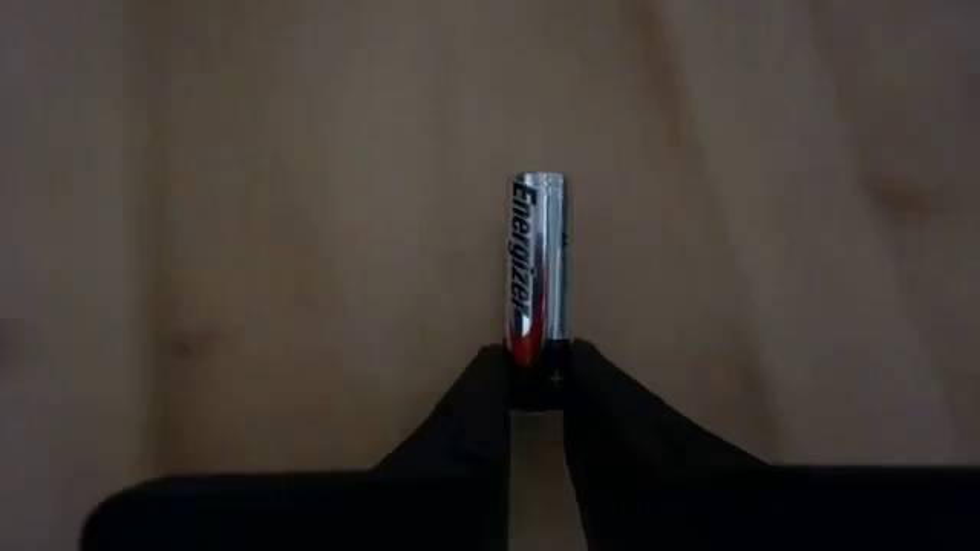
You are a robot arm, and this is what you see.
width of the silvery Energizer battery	1.1 cm
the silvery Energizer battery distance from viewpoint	9.6 cm
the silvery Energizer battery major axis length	3.6 cm
